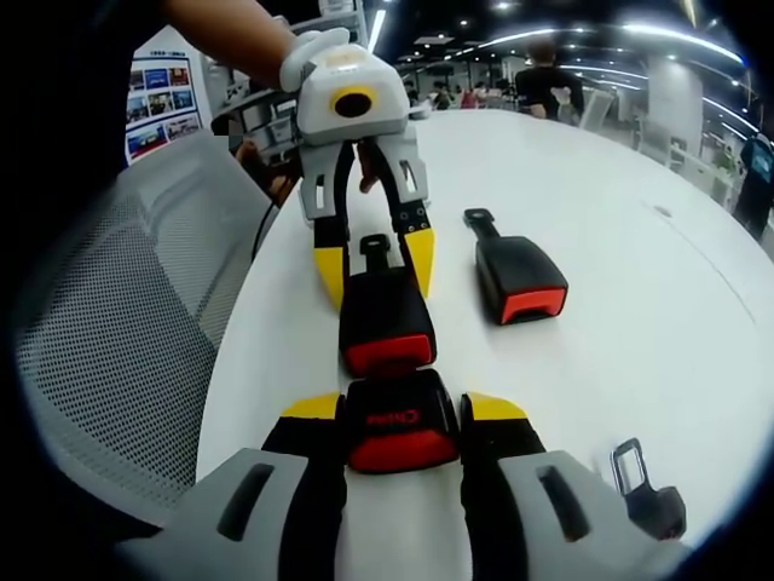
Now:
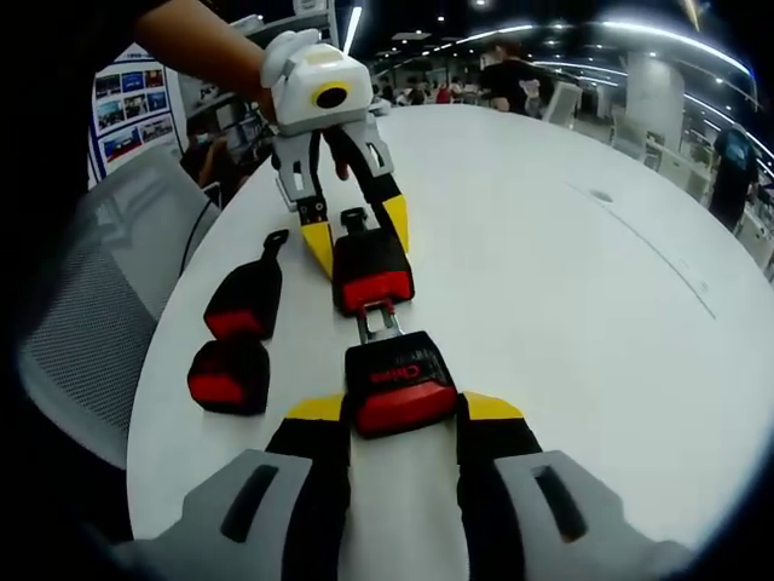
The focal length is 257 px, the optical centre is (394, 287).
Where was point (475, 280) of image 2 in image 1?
[608, 299]
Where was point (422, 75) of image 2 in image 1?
[445, 80]
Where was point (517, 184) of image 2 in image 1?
[597, 201]
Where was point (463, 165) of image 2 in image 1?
[542, 177]
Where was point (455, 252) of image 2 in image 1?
[582, 271]
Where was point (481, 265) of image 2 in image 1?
[607, 285]
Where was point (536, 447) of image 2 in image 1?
on the gripper
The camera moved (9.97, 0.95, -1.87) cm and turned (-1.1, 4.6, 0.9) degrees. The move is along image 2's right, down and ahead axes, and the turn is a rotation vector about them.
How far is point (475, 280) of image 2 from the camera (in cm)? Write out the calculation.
In image 1: (608, 299)
Lens distortion: too large to triangulate
Depth by eye ~ 18.7 cm
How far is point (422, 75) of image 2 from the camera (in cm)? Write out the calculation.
In image 1: (445, 80)
Lens distortion: too large to triangulate
Depth by eye ~ 412.7 cm
